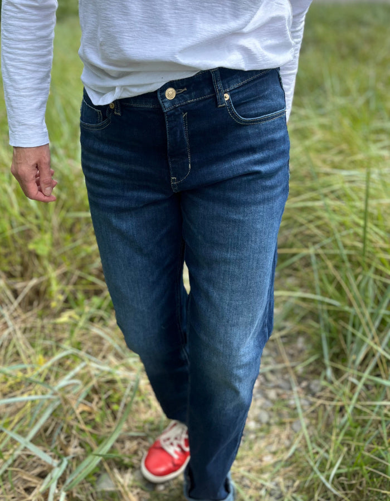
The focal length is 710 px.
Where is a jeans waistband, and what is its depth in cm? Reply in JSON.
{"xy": [193, 89], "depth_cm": 122.0}
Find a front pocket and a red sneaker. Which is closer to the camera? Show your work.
Front pocket: at (257, 99), depth ≈ 125.4 cm
Red sneaker: at (167, 454), depth ≈ 180.2 cm
Compare the depths: 125.4 < 180.2
Closer to the camera: front pocket
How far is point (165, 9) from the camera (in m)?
1.178
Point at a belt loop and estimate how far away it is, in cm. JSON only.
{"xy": [218, 87], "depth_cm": 121.6}
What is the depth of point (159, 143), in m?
1.276
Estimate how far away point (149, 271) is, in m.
1.457
